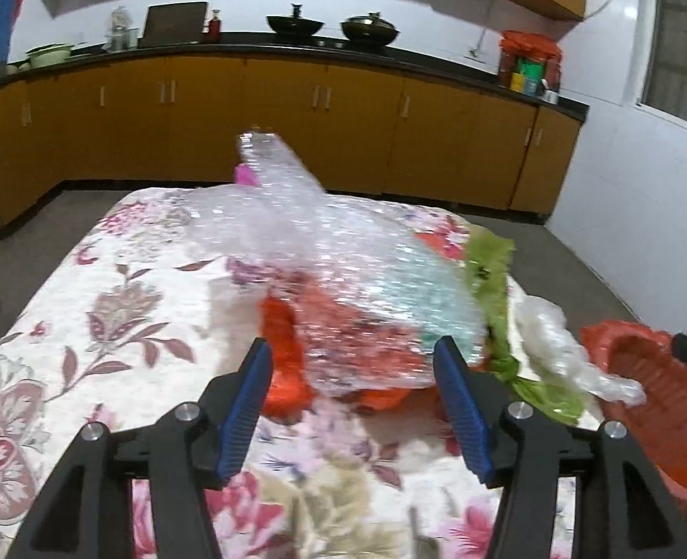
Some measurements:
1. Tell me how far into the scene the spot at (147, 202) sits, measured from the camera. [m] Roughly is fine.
0.4 m.
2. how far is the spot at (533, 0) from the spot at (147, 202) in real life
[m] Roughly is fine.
2.4 m.
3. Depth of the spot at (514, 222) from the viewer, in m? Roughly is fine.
1.9 m.
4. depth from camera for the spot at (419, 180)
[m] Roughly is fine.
1.7 m.
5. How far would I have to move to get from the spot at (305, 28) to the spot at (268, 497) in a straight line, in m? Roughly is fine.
1.9 m.
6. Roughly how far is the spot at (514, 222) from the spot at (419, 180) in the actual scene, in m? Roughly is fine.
0.7 m.
